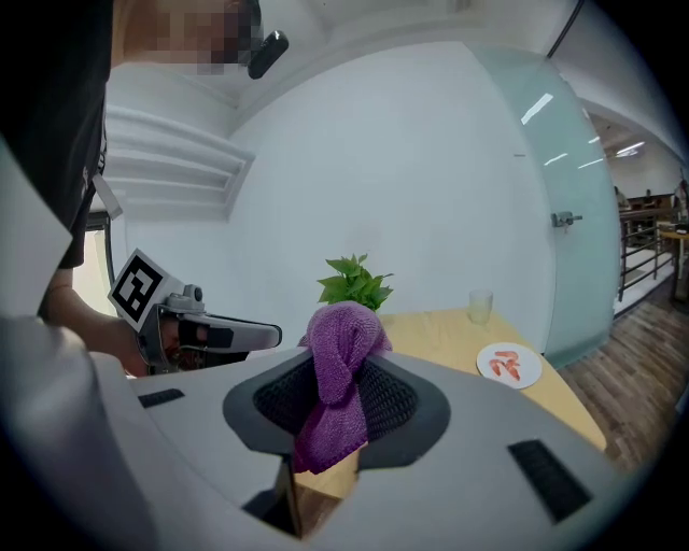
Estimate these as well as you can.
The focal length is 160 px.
Where in the image do you see the cloth, and how far from the camera (in centimeters)?
(341,371), 8.3 centimetres
